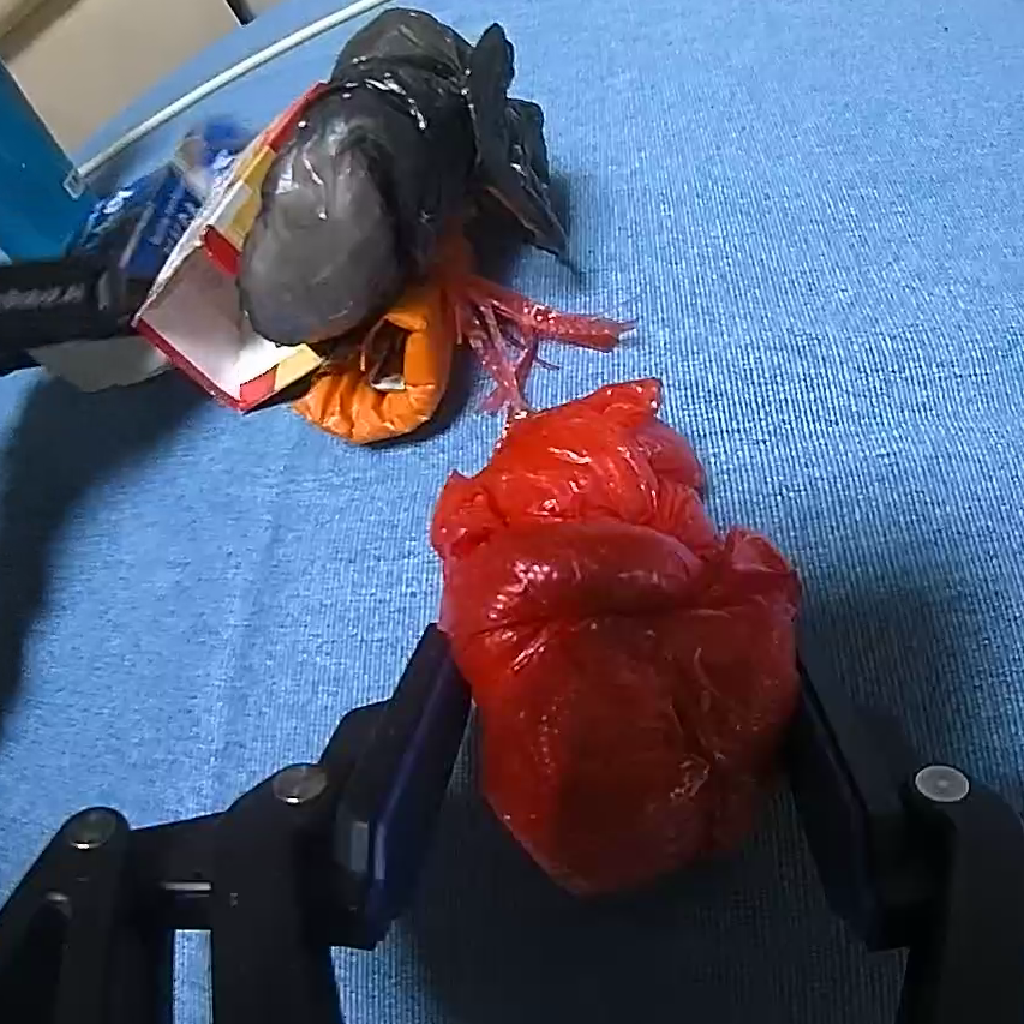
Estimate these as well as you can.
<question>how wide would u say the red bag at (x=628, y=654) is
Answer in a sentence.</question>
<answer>For the red bag at (x=628, y=654), the width is 5.1cm.</answer>
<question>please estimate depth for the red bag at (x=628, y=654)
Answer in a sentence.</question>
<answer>The camera is separated from the red bag at (x=628, y=654) by 9.3cm.</answer>
